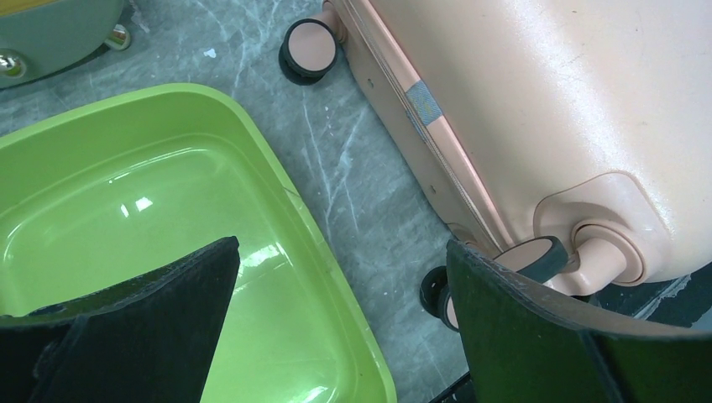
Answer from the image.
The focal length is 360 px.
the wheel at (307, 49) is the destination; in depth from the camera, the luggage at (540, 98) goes farther
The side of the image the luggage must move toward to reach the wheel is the left.
